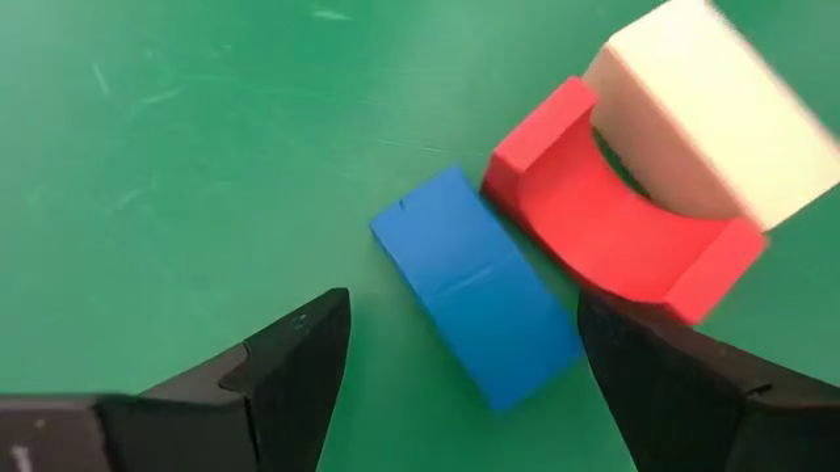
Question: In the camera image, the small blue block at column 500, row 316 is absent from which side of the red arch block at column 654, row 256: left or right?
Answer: right

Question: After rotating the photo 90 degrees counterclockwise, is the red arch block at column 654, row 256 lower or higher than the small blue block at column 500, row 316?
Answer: higher

